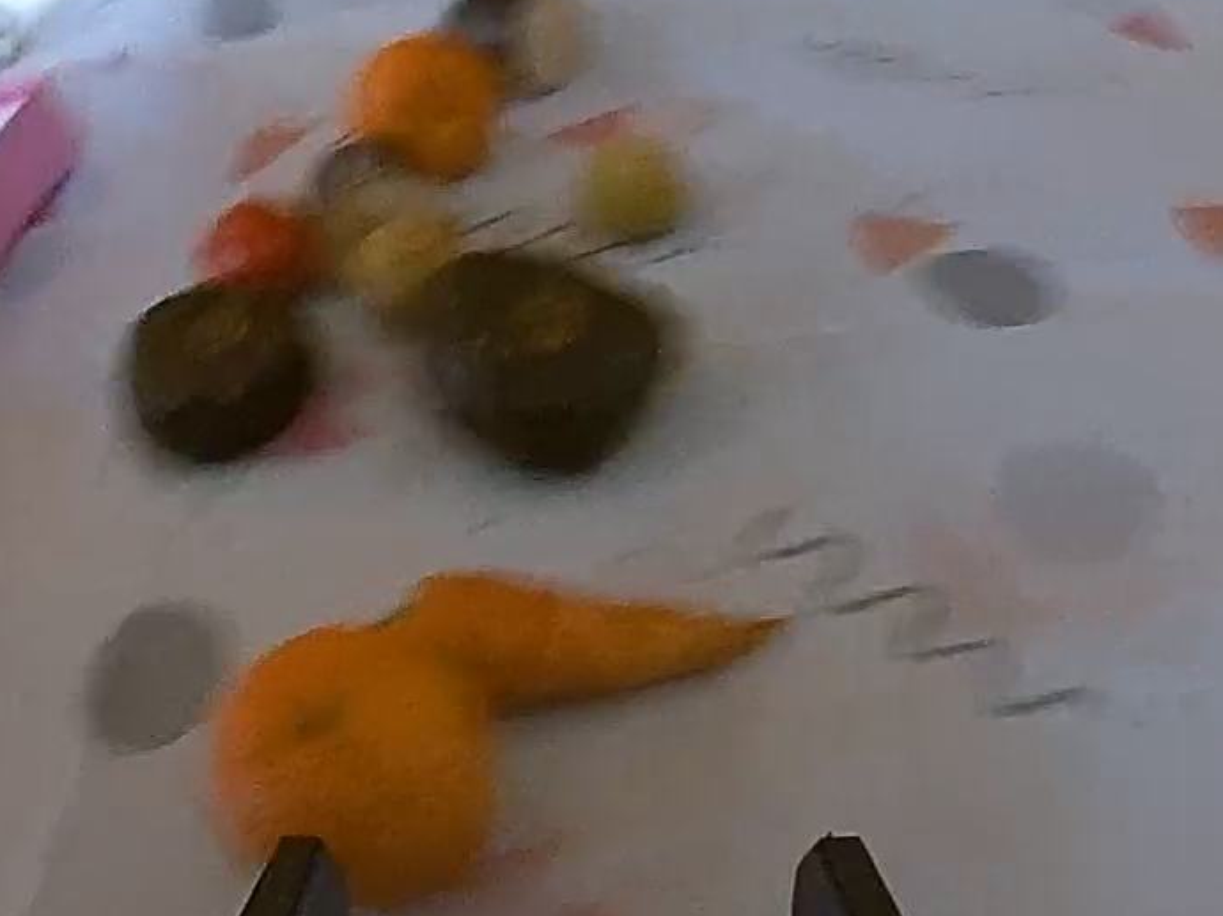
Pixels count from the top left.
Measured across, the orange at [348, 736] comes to 37 mm.
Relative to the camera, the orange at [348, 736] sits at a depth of 134 mm.
